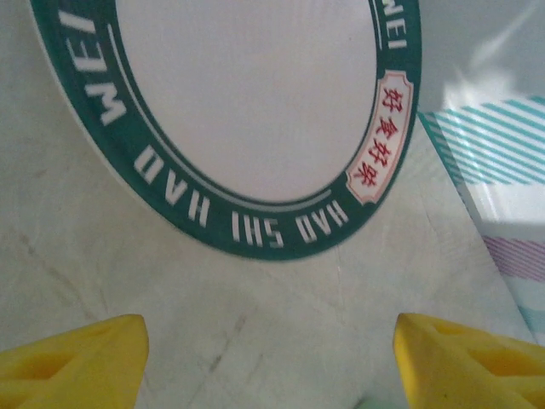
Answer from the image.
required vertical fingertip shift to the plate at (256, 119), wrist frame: up 4.3 centimetres
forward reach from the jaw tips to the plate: 7.4 centimetres
